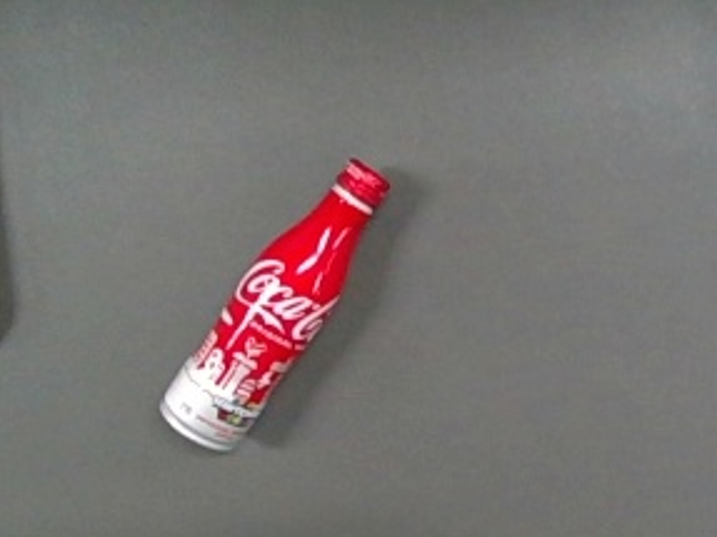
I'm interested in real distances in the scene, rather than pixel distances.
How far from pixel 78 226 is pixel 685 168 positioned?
37.7 centimetres

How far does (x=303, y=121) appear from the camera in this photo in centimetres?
61.1

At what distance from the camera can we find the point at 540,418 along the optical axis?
59.5 centimetres

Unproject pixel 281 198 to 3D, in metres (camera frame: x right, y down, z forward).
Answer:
(-0.046, -0.041, 0.615)

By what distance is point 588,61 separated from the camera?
581 mm

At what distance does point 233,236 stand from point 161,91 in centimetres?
9.6

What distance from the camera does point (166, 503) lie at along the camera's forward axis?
636mm

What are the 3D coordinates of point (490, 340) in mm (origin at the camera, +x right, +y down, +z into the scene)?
(83, 46, 597)

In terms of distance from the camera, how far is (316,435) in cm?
61.8

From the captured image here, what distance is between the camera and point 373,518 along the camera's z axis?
615mm

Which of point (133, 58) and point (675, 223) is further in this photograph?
point (133, 58)

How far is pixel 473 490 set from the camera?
0.604m

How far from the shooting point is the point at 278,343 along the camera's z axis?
57.4 cm

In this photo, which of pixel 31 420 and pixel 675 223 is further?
pixel 31 420

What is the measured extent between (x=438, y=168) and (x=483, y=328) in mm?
102

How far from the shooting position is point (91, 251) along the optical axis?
63.6 centimetres

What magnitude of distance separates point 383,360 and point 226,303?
10.5cm

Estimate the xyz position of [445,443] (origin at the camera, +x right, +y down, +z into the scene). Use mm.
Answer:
(56, 112, 605)

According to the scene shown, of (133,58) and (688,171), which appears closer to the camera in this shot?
(688,171)

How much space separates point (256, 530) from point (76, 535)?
0.394 ft

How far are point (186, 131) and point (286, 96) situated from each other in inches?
2.58
